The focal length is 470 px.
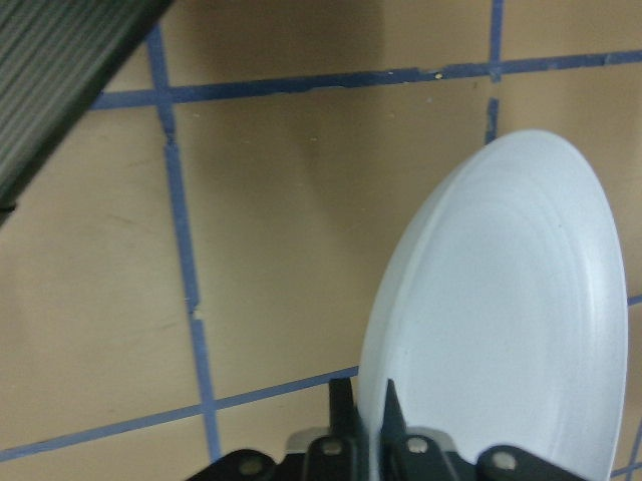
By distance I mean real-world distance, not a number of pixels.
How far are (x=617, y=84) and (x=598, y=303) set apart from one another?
7.92 inches

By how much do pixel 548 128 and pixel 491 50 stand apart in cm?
8.4

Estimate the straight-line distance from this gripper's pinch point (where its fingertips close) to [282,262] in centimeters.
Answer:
19.8

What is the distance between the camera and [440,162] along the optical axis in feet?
1.183

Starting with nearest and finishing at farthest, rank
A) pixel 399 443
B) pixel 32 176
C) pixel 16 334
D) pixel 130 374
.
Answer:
1. pixel 399 443
2. pixel 32 176
3. pixel 16 334
4. pixel 130 374

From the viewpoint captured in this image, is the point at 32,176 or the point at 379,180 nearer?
the point at 32,176

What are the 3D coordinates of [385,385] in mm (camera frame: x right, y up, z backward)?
(20, -46, -148)

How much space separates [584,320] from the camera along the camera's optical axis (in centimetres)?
29.1

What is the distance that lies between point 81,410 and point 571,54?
1.510 feet

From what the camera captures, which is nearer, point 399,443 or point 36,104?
point 399,443

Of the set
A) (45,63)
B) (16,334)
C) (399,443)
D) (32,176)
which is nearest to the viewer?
(399,443)

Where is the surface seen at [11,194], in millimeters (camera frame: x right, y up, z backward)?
(-184, 28, -273)

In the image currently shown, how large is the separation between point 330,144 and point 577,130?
216mm

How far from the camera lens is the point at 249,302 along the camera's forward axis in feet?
1.153

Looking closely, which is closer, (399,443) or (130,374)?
(399,443)

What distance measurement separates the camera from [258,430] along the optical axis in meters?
0.392

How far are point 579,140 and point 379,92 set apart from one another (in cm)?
18.7

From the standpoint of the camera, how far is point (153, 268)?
32.2 centimetres

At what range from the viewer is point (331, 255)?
0.359 meters

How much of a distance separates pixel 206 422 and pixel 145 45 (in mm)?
280

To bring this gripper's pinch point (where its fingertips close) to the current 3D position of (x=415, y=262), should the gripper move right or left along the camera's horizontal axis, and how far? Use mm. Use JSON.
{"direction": "right", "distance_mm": 33}

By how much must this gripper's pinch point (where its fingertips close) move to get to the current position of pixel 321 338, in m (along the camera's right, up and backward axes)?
(-0.014, -0.021, -0.221)

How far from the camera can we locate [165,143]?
29.9cm

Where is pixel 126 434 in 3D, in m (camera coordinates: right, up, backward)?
(-0.151, -0.148, -0.357)

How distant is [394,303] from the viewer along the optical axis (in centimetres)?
21.9

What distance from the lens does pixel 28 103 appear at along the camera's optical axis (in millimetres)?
253

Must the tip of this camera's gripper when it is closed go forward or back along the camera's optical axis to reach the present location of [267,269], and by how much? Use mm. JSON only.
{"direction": "forward", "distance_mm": 187}
